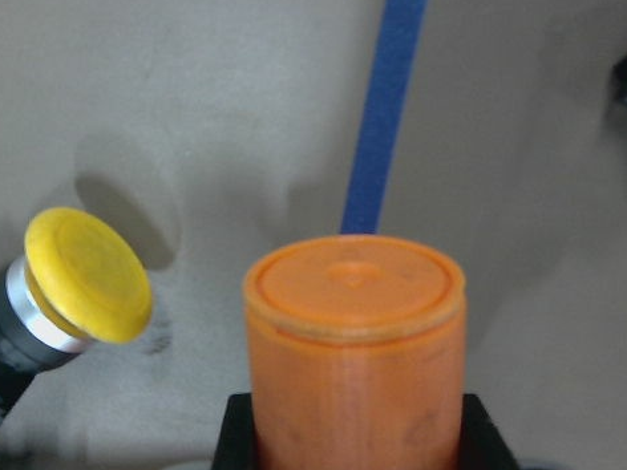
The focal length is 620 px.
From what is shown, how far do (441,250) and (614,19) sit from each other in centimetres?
7.4

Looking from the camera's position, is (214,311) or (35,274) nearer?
(35,274)

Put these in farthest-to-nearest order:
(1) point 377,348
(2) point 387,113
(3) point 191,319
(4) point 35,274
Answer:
(3) point 191,319, (2) point 387,113, (4) point 35,274, (1) point 377,348

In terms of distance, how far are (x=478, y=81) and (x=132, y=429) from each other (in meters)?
0.147

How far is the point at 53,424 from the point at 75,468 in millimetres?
17

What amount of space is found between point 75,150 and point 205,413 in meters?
0.089

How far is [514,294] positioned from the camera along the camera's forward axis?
18.1 cm

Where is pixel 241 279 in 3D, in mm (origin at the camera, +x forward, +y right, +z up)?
(177, -21, -13)

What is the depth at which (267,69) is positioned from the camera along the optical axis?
6.17 inches

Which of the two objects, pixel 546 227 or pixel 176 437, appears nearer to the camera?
pixel 546 227

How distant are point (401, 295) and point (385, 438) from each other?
0.090 ft

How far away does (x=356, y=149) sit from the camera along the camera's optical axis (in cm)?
16.5

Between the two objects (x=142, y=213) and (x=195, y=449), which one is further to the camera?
(x=195, y=449)

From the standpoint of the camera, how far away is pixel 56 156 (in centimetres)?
16.4

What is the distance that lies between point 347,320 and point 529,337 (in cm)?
9.2

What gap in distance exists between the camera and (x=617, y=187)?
0.556ft

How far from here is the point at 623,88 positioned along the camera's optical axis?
0.156 meters

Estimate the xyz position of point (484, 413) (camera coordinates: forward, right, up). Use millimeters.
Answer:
(145, 40, -41)

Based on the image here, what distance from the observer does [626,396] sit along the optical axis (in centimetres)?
19.3

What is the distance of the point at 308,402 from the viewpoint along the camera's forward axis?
0.391 feet

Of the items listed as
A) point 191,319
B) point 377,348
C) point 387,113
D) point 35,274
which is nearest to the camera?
point 377,348

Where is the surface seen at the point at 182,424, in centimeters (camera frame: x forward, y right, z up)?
(19.5, -4.1, -5.9)

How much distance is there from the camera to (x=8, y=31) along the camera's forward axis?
15.2cm
